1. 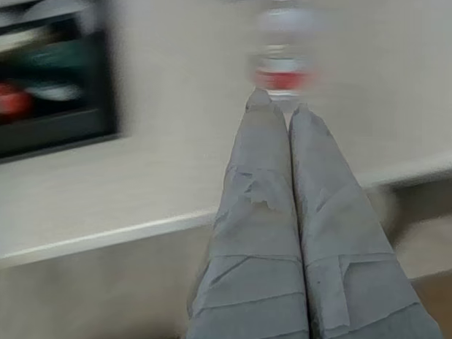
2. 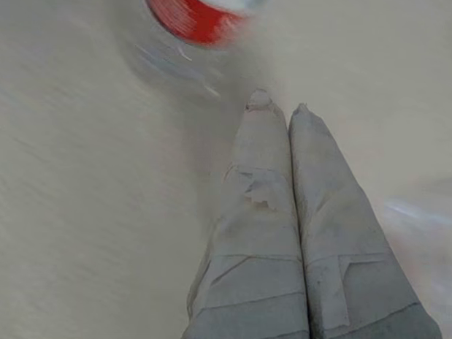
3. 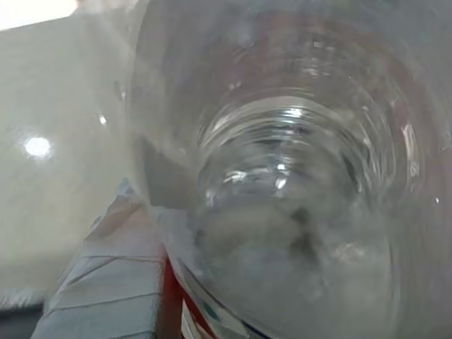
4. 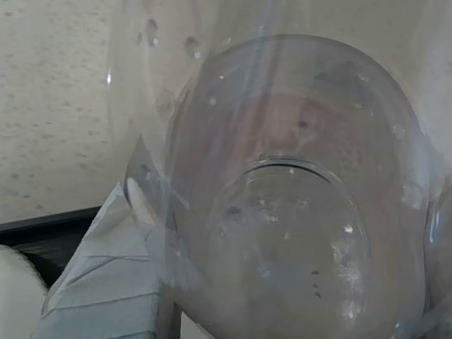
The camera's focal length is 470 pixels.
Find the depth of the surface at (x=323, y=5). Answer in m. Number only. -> 0.264
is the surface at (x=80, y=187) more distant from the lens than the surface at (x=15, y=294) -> Yes
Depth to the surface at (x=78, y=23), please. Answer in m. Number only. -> 0.273
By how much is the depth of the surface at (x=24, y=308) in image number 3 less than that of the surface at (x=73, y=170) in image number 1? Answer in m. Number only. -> 0.253
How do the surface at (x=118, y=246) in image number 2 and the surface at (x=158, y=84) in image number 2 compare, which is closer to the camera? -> surface at (x=118, y=246) in image number 2
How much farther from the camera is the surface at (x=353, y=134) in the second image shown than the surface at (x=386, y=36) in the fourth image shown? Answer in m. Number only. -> 0.143
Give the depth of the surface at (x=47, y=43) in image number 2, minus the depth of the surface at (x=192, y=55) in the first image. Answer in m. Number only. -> -0.302
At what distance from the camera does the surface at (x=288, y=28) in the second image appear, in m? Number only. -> 0.415
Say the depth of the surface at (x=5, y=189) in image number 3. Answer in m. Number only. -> 0.351
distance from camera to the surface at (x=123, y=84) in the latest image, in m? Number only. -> 0.263
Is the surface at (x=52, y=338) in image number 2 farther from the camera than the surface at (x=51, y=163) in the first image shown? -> No
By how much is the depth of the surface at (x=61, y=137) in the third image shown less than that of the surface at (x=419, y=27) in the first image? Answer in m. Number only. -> 0.233
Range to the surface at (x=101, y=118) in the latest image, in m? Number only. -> 0.256
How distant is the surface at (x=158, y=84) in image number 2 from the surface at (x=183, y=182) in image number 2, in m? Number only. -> 0.074
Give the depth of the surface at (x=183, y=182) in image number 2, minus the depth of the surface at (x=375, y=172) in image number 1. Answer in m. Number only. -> -0.213
